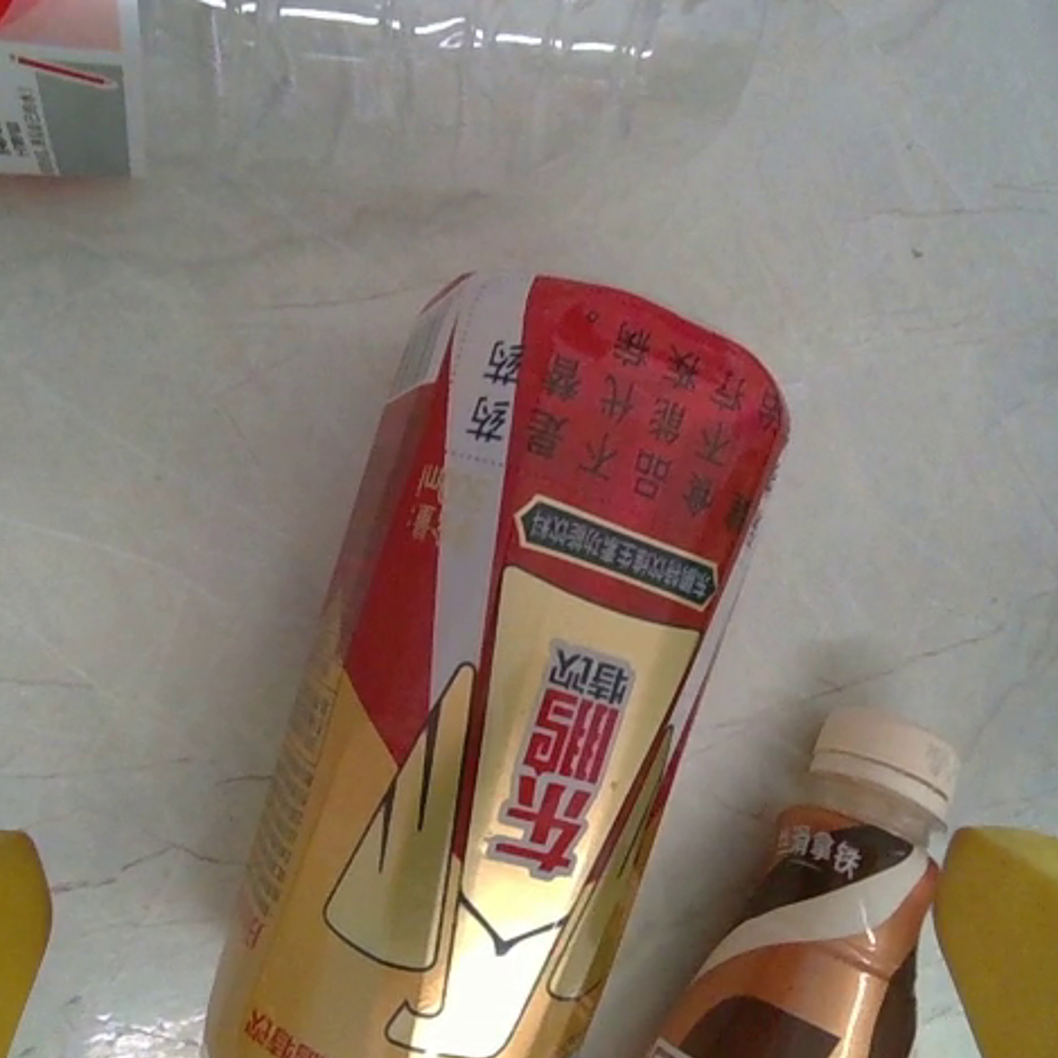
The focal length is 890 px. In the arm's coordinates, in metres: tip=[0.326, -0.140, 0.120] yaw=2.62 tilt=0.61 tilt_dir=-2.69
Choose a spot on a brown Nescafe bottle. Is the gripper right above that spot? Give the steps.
Brown Nescafe bottle: pixel (799, 998)
Going straight down, the gripper lands at: (391, 796)
Offset right in the picture ≈ 0.093 m
Offset up in the picture ≈ -0.056 m
Picture right, in the arm's axes = (cos(yaw), sin(yaw)) = (cos(2.62), sin(2.62)) = (-0.867, 0.498)
Picture up, in the arm's axes = (-sin(yaw), cos(yaw)) = (-0.498, -0.867)
Move = offset right * picture right + offset up * picture up = 0.093 * (-0.867, 0.498) + (-0.056) * (-0.498, -0.867) = (-0.053, 0.095) m
New position = tip + move = (0.326, -0.140) + (-0.053, 0.095) = (0.273, -0.045) m
Distance to move = sqrt((-0.053)^2 + 0.095^2) = 0.109 m
Lined up (within 0.02 m)? 0.109 >= 0.02, so no
